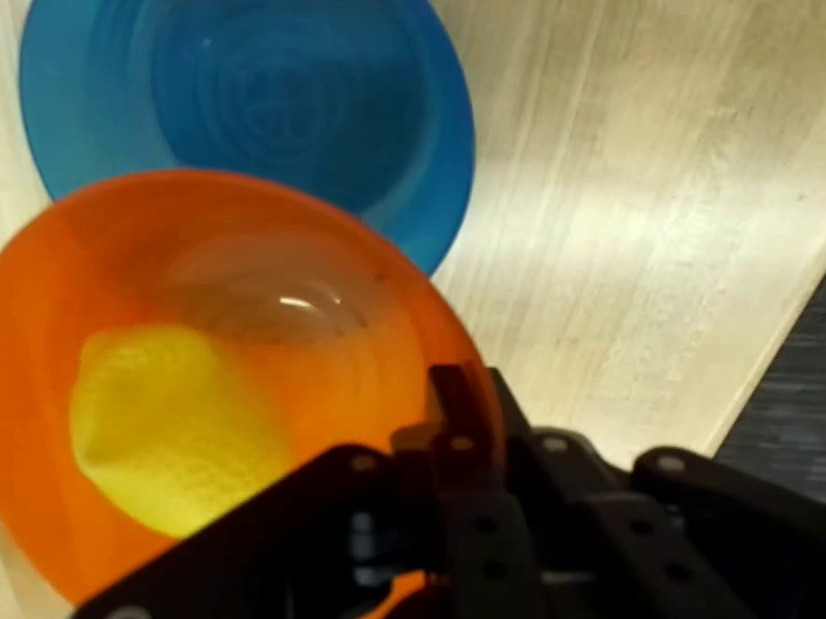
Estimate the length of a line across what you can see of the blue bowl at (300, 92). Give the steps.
Physical size ≈ 15.0 cm
Edge pixels: (28, 136), (474, 136)
Size in pixels = 474 - 28 = 446 px
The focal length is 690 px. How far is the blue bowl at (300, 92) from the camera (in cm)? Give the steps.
Distance = focal length * physical size / size in pixels = 690 * 15.0 / 446 = 23.2 cm
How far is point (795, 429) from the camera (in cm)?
146.2
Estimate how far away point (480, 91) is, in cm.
20.1
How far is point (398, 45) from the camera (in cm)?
19.8
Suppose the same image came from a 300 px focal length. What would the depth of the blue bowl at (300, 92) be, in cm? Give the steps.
Distance = focal length * physical size / size in pixels = 300 * 15.0 / 446 = 10.1 cm
